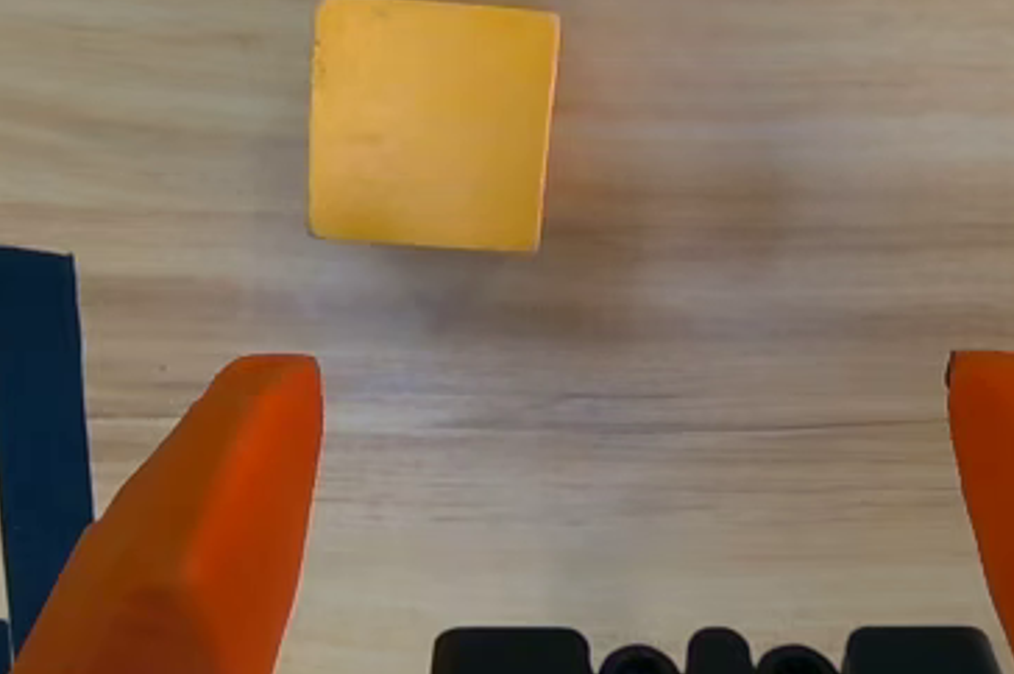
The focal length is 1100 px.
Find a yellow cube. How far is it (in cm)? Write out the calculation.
Position in the image: (430, 112)
Endpoints: (420, 242), (439, 4)
Size in the image = √((439 − 420)² + (242 − 4)²) = 239 px
Actual size ≈ 3.8 cm
Depth = focal length × actual size / size in the image = 1100 × 3.8 / 239 = 17.5 cm
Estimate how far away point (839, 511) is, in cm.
24.2
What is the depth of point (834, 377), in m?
0.23
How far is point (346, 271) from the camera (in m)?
0.22
